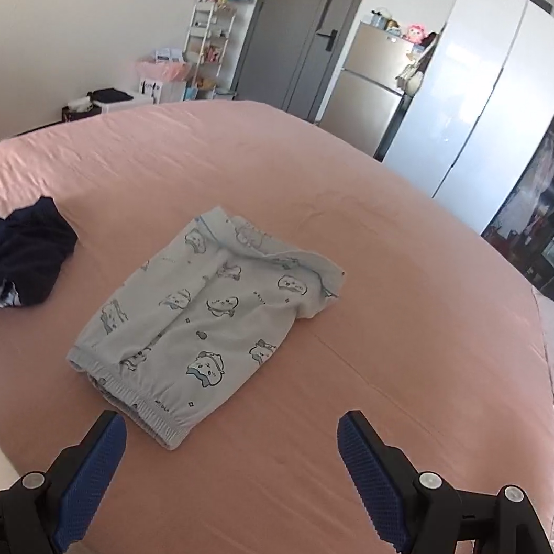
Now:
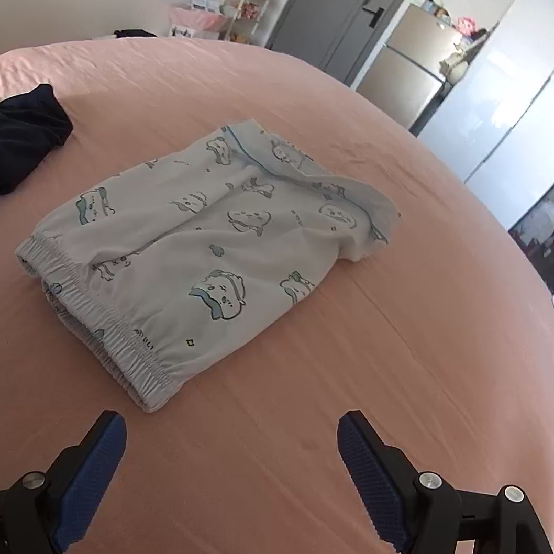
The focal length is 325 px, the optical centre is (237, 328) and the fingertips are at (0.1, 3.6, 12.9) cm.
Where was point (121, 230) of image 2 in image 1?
[135, 333]
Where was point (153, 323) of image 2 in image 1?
[166, 395]
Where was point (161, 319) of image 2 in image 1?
[170, 392]
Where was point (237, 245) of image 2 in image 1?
[216, 328]
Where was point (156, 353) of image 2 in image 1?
[171, 414]
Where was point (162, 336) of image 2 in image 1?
[173, 403]
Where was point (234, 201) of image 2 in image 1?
[212, 288]
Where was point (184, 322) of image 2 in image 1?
[185, 392]
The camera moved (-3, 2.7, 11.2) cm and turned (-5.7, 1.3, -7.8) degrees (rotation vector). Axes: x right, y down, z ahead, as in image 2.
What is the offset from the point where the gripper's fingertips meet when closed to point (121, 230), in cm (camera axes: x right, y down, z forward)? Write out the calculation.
In image 1: (135, 333)
Lens distortion: too large to triangulate
Depth ≈ 21.2 cm
Right of the camera ≈ -8.2 cm
Down from the camera ≈ -6.9 cm
Offset = (right, down, depth) - fingertips = (-8.2, -6.9, 21.2) - (0.1, 3.6, 12.9) = (-8.3, -10.5, 8.3) cm
Would the fingertips close on that exact spot? no
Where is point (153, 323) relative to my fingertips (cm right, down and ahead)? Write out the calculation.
In image 1: (166, 395)
Lens distortion: too large to triangulate
Depth ≈ 19.3 cm
Right of the camera = (x - centre x) · depth / focal length = (153 - 237) · 19.3 / 325 = -5.0 cm
Down from the camera = (y - centre y) · depth / focal length = (323 - 328) · 19.3 / 325 = -0.3 cm
Offset = (right, down, depth) - fingertips = (-5.0, -0.3, 19.3) - (0.1, 3.6, 12.9) = (-5.1, -3.9, 6.4) cm
Would the fingertips close on that exact spot? no
